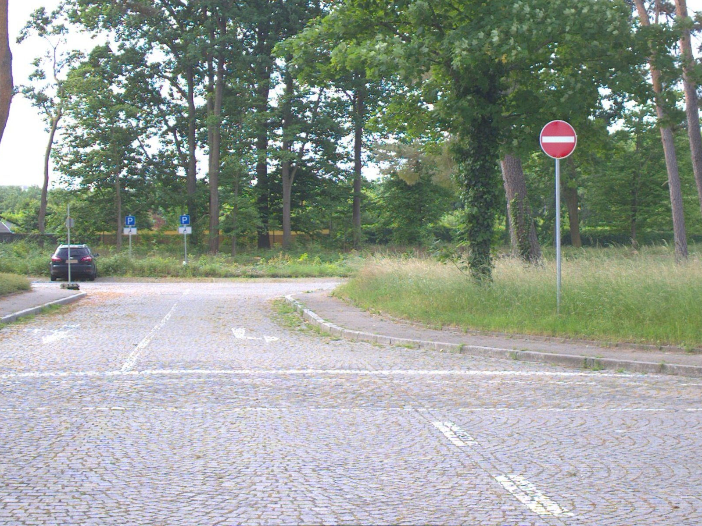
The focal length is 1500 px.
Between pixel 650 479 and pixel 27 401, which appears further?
pixel 27 401

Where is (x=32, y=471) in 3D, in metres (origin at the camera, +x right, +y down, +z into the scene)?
(-2.09, 1.36, 9.85)

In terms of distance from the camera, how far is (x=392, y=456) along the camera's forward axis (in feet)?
34.9

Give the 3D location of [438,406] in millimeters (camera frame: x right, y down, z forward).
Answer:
(822, 1343, 14088)

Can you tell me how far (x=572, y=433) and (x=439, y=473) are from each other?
2393 millimetres

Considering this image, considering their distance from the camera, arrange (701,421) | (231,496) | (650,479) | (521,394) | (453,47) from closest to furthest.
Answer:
(231,496), (650,479), (701,421), (521,394), (453,47)

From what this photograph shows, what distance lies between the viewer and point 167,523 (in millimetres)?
8038

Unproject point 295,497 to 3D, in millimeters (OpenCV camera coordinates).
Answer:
(-331, 1388, 8958)

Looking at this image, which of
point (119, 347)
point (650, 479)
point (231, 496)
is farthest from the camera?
point (119, 347)

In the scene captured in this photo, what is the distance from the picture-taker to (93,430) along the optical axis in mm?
11980

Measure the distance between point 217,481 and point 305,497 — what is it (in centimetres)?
79

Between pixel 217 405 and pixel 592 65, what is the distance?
1483 cm

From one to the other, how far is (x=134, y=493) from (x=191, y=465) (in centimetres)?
115

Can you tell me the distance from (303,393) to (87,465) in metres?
5.15

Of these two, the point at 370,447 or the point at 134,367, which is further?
the point at 134,367

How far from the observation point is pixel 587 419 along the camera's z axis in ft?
43.0

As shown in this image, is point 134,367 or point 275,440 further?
point 134,367

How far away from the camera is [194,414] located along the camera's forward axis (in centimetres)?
1309

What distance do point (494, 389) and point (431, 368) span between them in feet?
8.42

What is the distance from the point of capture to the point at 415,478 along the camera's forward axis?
381 inches

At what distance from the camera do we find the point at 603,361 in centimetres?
1972

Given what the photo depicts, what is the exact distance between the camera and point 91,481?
30.9 ft

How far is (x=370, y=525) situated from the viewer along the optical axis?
8036mm
